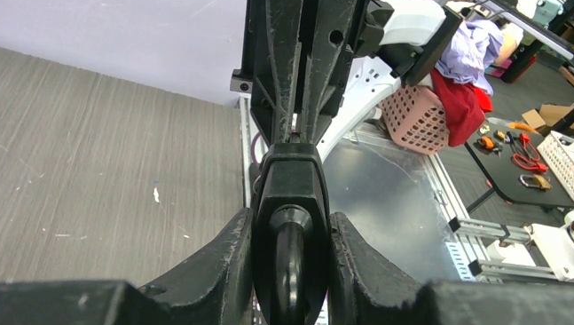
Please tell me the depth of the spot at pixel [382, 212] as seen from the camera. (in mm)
The depth is 834 mm.
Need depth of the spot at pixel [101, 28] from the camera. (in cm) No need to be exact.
It's 74 cm away.
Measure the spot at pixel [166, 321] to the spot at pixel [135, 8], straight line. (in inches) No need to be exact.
31 in or so.
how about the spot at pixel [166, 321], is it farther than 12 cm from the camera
No.
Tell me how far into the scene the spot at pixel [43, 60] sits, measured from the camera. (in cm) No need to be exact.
Close to 74 cm.
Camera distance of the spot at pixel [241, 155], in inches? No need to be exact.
Looks like 31 in.
